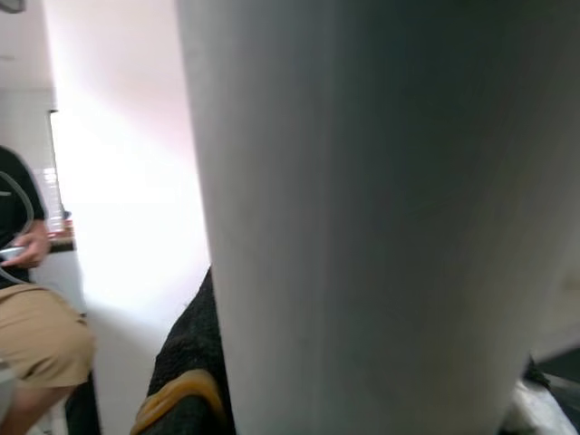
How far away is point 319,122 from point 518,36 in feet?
0.076

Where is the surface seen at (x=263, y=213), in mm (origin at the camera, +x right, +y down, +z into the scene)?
(-4, 0, 52)

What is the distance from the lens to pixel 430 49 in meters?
0.041

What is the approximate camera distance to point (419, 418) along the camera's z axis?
0.060 meters

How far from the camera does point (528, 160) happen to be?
1.77 inches

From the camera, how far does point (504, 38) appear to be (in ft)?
0.131

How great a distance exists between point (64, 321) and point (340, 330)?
1.037 metres

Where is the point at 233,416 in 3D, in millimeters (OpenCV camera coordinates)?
(-10, 36, 66)

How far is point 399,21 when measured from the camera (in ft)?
0.135

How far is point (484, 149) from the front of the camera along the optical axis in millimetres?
43

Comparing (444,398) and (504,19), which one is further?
(444,398)

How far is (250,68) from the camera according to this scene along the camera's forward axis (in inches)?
1.82

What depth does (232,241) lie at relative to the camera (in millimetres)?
56

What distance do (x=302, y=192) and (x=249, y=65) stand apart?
1.7cm

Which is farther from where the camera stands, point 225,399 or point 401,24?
point 225,399

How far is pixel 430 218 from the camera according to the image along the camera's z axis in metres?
0.047

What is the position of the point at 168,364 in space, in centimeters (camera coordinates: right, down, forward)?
(-2.2, 2.7, 6.6)

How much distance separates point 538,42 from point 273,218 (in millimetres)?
37

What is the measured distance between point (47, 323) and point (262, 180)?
3.450 feet
